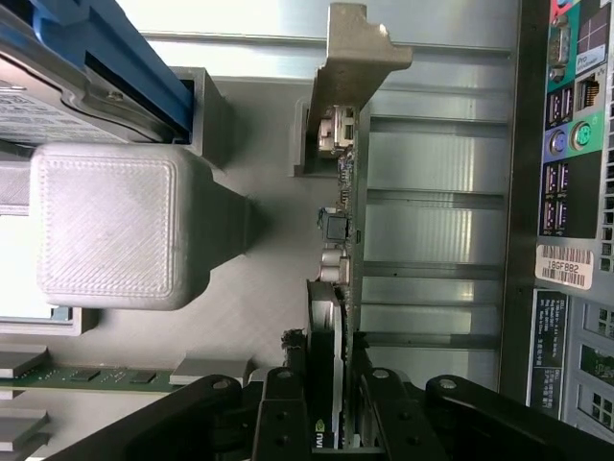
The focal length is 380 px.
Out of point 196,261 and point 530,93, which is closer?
point 196,261

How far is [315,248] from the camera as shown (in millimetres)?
204

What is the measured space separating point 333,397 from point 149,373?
12.0 centimetres

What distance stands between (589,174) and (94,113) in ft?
0.63

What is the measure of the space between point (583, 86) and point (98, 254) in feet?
0.65

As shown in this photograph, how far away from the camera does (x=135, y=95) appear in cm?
11.7

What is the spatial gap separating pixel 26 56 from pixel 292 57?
14.7cm

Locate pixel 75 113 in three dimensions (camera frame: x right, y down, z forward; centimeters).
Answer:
(-7.3, -3.8, 11.9)

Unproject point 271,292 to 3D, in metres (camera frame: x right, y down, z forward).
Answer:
(-0.019, 0.031, 0.204)

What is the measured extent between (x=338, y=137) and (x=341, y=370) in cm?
8.0

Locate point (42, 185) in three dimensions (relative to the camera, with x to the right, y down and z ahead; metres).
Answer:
(-0.044, -0.008, 0.062)

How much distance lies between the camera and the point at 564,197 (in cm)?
17.3

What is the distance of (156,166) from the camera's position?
62mm

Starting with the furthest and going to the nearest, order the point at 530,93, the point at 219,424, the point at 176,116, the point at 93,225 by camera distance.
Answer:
the point at 530,93, the point at 176,116, the point at 219,424, the point at 93,225

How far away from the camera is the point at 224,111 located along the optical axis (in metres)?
0.19

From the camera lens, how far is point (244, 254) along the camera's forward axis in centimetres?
20.3

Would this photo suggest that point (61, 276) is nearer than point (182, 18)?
Yes

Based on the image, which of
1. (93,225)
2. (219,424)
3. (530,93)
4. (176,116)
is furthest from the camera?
(530,93)

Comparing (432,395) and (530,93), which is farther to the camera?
(530,93)

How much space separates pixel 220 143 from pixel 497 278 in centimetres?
16.5

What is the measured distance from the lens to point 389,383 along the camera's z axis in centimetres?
10.3

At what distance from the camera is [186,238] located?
0.210 ft

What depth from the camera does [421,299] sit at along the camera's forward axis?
8.27 inches
